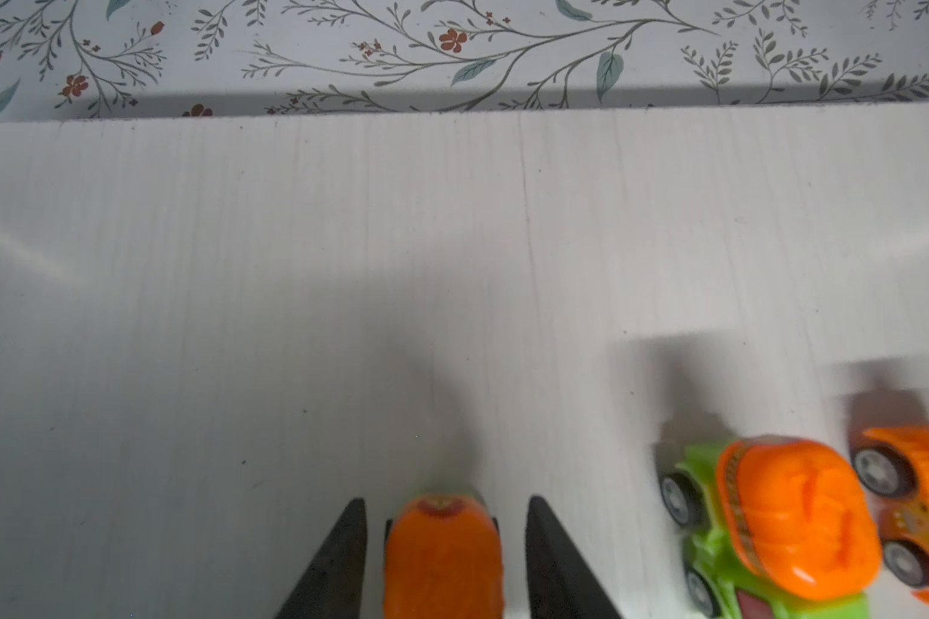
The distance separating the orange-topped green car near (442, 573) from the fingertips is 1.4 centimetres.
